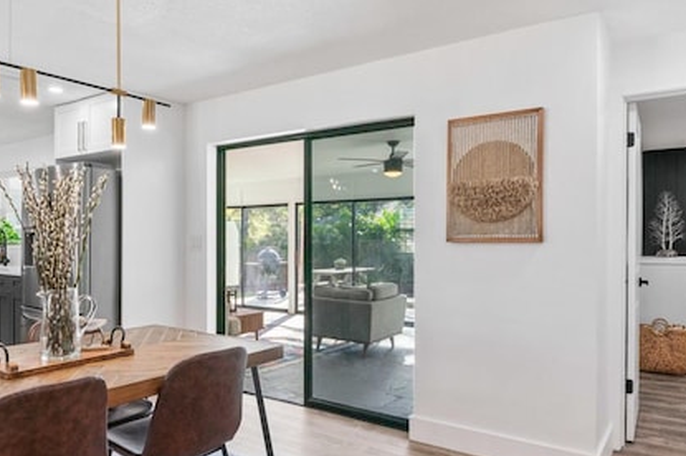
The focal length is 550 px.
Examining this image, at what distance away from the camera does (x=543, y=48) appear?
10.5 ft

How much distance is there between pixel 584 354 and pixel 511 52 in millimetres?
1714

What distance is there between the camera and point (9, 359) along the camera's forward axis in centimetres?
201

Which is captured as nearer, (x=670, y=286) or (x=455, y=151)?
(x=455, y=151)

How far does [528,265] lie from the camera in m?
3.21

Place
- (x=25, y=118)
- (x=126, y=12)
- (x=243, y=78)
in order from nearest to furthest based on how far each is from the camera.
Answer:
(x=126, y=12)
(x=243, y=78)
(x=25, y=118)

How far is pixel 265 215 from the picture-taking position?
5477mm

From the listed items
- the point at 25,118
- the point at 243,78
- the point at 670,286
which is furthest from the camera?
the point at 670,286

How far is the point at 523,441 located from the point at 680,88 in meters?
2.17

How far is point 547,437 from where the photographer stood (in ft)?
10.3

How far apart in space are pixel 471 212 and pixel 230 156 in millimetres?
2397

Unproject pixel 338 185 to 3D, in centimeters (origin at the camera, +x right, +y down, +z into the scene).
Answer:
(-5, -31, 409)

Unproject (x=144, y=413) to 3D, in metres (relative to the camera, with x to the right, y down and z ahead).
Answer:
(-0.93, 0.87, 2.49)

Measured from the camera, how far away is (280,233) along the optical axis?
567 centimetres

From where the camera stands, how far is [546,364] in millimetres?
3153

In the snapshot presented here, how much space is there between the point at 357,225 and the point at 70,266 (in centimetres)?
230

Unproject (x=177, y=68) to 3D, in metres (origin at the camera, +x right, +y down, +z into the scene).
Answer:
(-1.16, -1.11, 3.79)

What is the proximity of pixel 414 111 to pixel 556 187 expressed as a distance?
1.00 meters

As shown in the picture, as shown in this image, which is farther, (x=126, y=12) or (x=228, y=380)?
(x=126, y=12)

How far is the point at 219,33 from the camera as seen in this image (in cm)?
319

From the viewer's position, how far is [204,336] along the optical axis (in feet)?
9.14

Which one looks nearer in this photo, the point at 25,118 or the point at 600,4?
the point at 600,4

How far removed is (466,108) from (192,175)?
95.8 inches
